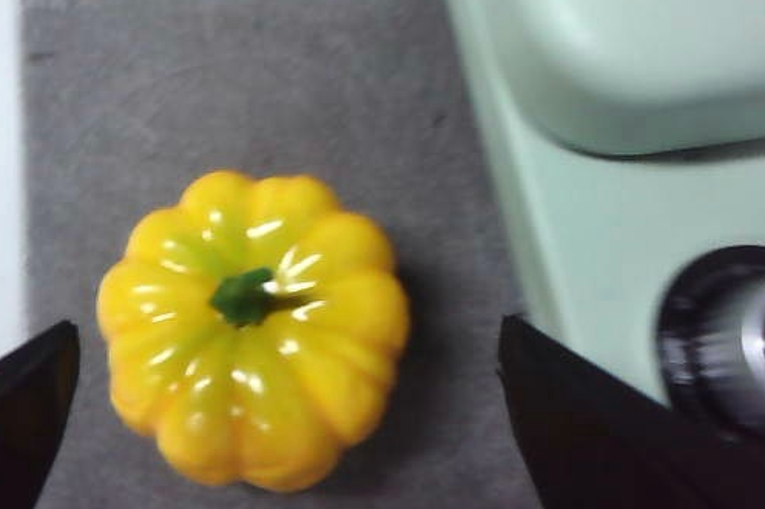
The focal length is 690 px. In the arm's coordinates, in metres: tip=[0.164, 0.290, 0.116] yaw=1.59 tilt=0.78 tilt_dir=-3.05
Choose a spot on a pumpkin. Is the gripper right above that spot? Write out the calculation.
Pumpkin: pixel (253, 324)
Where the gripper would land: (301, 370)
Error right in the image: about -0.012 m
Error up in the image: about 0.010 m
Image right, in the arm's axes = (cos(yaw), sin(yaw)) = (cos(1.59), sin(1.59)) = (-0.019, 1.000)
Image up, in the arm's axes = (-sin(yaw), cos(yaw)) = (-1.000, -0.019)
Move = error right * image right + error up * image up = -0.012 * (-0.019, 1.000) + 0.010 * (-1.000, -0.019) = (-0.010, -0.012) m
New position = tip + move = (0.164, 0.290) + (-0.010, -0.012) = (0.154, 0.278) m
Length of the move = sqrt((-0.010)^2 + (-0.012)^2) = 0.016 m
Lined up (within 0.02 m)? 0.016 < 0.02, so yes
